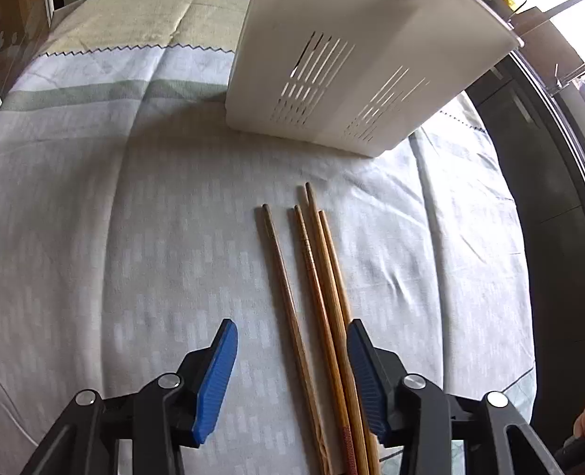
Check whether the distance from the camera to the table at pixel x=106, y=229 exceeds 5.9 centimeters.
Yes
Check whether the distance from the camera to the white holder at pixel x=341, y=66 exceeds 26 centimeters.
No
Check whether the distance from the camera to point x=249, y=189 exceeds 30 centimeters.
No
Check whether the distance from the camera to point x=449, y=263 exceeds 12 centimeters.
Yes
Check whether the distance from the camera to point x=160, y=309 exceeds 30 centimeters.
No
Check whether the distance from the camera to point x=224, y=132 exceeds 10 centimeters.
Yes
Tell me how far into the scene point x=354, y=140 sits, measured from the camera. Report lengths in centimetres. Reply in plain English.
Looks like 20.8 centimeters.
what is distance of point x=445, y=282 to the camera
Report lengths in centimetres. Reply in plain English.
Somewhere near 21.9 centimeters.
